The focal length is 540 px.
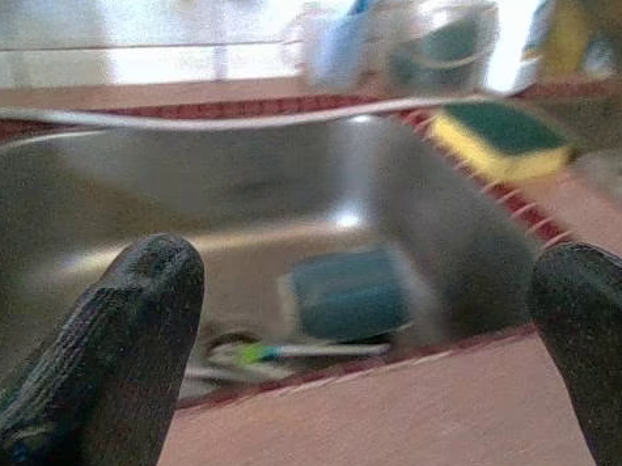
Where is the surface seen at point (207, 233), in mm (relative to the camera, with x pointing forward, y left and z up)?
(549, 106, 0)

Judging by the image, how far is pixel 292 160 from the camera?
531mm

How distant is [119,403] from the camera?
67mm

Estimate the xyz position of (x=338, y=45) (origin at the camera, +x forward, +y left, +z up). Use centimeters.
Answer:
(50.6, -2.7, 18.1)

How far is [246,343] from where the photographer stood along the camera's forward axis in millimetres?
466

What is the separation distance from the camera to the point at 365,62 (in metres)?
0.530

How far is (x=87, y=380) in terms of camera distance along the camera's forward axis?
0.205 ft

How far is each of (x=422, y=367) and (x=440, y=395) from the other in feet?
0.057

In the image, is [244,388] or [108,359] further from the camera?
[244,388]

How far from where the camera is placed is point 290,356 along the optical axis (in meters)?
0.449

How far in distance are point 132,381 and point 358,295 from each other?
36.3 centimetres

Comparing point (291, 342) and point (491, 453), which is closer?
point (491, 453)

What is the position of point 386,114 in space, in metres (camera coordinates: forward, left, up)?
(0.512, -0.074, 0.116)

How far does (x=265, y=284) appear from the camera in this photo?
0.524 meters

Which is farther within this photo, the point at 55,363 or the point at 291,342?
the point at 291,342

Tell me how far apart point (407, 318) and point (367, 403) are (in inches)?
9.45

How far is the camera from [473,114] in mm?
442

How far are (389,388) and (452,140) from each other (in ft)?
0.866

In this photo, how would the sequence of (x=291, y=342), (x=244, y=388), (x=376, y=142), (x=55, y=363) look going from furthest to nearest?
(x=376, y=142) → (x=291, y=342) → (x=244, y=388) → (x=55, y=363)

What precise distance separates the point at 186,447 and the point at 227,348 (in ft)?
0.854

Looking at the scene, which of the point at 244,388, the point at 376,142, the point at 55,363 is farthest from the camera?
the point at 376,142

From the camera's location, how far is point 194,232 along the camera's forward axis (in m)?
0.544

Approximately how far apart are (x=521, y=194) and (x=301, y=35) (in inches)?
10.49
